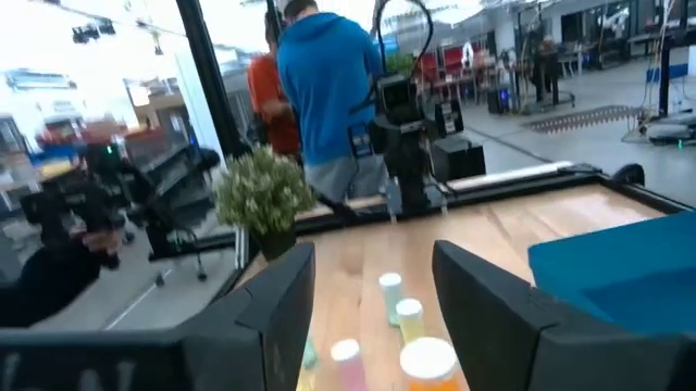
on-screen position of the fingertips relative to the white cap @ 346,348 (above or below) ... above
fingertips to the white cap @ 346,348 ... 0.5 inches left, 7.5 inches down and 6.3 inches forward
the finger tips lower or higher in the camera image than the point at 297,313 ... higher
